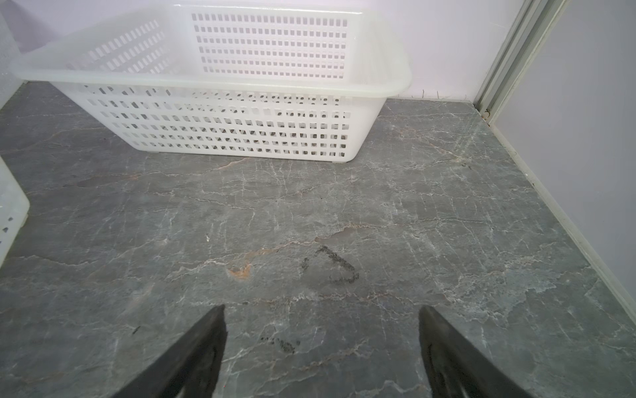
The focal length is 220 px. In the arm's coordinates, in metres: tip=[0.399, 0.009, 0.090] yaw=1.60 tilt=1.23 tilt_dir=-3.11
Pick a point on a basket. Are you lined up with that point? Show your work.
Basket: at (241, 55)
Spot straight below the gripper: (319, 356)
Gap right in the image ≈ -0.131 m
Gap up in the image ≈ 0.393 m
Image right, in the arm's axes = (cos(yaw), sin(yaw)) = (cos(1.60), sin(1.60)) = (-0.029, 1.000)
Image up, in the arm's axes = (-sin(yaw), cos(yaw)) = (-1.000, -0.029)
Move = gap right × image right + gap up × image up = -0.131 × (-0.029, 1.000) + 0.393 × (-1.000, -0.029) = (-0.389, -0.142) m
New position = tip + move = (0.399, 0.009) + (-0.389, -0.142) = (0.010, -0.133) m
Distance to move = √((-0.389)² + (-0.142)²) = 0.414 m
Lined up (within 0.02 m)? 0.414 ≥ 0.02, so no
